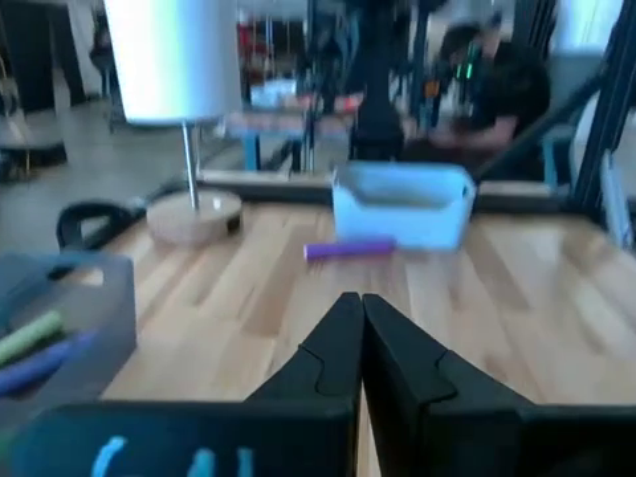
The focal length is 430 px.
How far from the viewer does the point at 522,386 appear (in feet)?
1.145

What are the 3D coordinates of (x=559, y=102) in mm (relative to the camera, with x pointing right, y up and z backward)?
(377, 212, -657)

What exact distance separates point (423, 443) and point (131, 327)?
14.57 inches

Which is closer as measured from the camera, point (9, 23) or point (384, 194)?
point (384, 194)

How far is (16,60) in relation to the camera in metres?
4.112

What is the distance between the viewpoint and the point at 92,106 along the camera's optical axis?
5.057 metres

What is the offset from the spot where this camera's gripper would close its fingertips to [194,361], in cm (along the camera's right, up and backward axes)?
(-12.1, -8.7, -26.8)

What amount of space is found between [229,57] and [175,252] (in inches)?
10.39

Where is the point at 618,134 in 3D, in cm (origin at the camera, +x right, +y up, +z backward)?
(46.2, 16.0, -64.5)

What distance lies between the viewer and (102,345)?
332 millimetres

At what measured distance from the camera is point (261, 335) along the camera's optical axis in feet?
1.352

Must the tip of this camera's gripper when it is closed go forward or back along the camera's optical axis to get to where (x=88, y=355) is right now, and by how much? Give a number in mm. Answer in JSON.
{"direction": "forward", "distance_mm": 206}

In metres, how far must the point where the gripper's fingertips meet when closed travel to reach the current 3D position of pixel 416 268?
0.447

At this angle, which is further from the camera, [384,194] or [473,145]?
[473,145]

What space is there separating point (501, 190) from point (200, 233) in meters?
0.550

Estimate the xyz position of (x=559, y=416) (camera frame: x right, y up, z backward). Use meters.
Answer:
(0.020, -0.015, -0.034)

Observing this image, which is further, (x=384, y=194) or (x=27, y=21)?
(x=27, y=21)

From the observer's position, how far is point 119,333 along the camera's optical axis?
359 mm

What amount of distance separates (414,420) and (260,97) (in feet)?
6.989

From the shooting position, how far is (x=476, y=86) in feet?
5.954

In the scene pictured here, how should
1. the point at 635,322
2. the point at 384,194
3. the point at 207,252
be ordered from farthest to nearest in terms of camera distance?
1. the point at 384,194
2. the point at 207,252
3. the point at 635,322

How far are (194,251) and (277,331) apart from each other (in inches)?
8.73

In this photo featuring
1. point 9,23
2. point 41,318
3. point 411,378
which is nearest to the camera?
point 411,378

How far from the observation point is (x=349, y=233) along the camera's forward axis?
0.599 m

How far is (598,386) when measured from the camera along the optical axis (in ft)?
1.138

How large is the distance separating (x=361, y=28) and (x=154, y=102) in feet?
0.856

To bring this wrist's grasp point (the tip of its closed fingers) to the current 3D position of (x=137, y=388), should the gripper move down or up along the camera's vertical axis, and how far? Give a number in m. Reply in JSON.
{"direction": "down", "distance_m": 0.101}
